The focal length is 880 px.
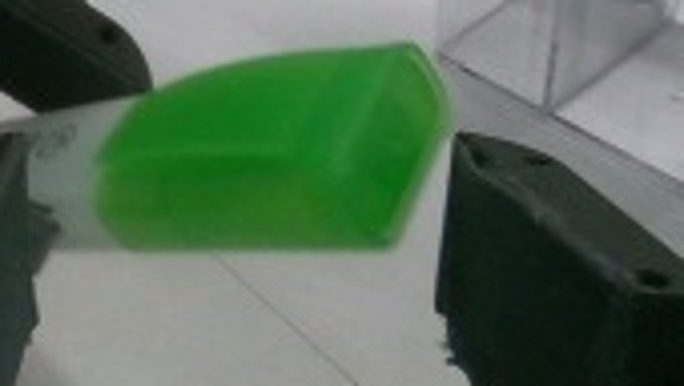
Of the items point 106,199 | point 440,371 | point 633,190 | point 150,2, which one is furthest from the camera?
point 150,2

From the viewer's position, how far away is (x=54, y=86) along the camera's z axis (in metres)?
0.14

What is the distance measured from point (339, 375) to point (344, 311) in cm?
1.8

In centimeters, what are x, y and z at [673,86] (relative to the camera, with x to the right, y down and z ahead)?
(7.5, -2.5, 22.0)

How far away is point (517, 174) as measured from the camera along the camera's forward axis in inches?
3.69

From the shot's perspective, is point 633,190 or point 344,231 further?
point 633,190

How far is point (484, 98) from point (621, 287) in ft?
0.64

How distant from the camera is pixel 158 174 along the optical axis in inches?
4.17

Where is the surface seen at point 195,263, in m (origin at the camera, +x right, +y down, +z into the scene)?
(-0.039, 0.019, 0.230)

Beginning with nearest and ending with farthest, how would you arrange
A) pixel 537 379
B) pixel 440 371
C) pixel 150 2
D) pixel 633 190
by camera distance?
pixel 537 379, pixel 440 371, pixel 633 190, pixel 150 2

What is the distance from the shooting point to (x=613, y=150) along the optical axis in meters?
0.25

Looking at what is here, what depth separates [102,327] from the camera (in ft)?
0.71

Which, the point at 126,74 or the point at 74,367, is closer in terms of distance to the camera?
the point at 126,74

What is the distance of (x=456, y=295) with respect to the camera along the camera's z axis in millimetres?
101

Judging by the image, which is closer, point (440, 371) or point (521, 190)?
point (521, 190)

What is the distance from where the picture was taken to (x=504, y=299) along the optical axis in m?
0.09

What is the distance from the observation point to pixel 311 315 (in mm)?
217

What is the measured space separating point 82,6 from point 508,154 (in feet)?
0.24

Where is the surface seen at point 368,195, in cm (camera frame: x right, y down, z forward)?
(0.2, 0.0, 9.5)

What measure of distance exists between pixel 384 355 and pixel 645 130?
0.09 m

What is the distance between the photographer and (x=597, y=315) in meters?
0.08

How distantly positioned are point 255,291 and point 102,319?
0.130 feet

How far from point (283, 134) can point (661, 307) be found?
0.04m
